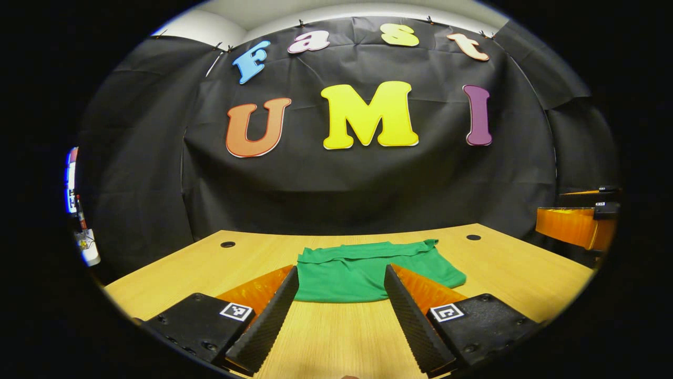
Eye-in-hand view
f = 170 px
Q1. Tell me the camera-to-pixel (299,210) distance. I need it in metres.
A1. 0.565 m

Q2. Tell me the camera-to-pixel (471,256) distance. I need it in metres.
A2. 0.267 m

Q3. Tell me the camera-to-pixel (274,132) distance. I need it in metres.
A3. 0.539 m

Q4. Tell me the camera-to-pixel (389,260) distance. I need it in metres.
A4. 0.317 m

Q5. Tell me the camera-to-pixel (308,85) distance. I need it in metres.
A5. 0.534 m

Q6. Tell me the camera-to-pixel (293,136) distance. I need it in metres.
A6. 0.539 m

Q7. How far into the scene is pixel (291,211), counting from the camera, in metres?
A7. 0.567 m

